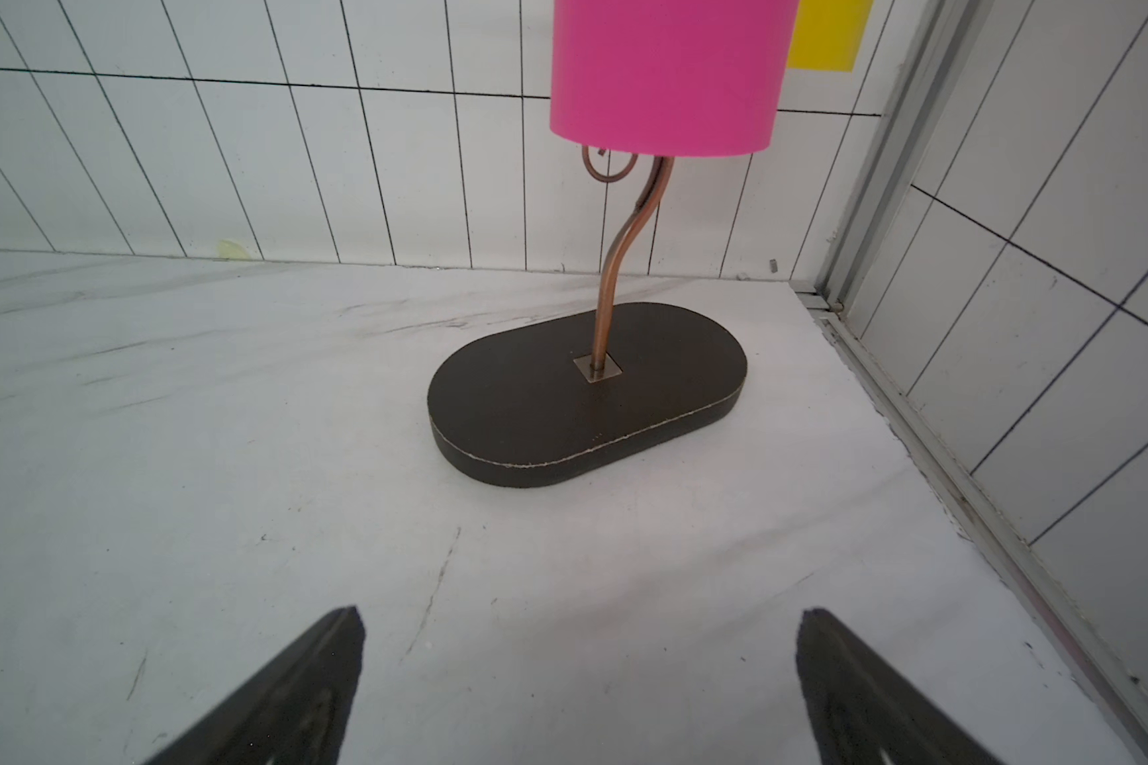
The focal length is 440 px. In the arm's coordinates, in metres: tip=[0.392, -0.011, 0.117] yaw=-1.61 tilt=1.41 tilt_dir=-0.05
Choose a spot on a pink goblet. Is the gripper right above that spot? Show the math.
Pink goblet: at (670, 66)
Where the gripper would land: below the picture
Gap right in the picture ≈ 0.022 m
Gap up in the picture ≈ 0.112 m
Picture right, in the arm's axes = (cos(yaw), sin(yaw)) = (cos(-1.61), sin(-1.61)) = (-0.039, -0.999)
Picture up, in the arm's axes = (-sin(yaw), cos(yaw)) = (0.999, -0.039)
Move = gap right × picture right + gap up × picture up = 0.022 × (-0.039, -0.999) + 0.112 × (0.999, -0.039) = (0.111, -0.026) m
Target = tip + move = (0.392, -0.011) + (0.111, -0.026) = (0.503, -0.037) m
Distance to move = √(0.111² + (-0.026)²) = 0.114 m
Lined up (within 0.02 m)? 0.114 ≥ 0.02, so no
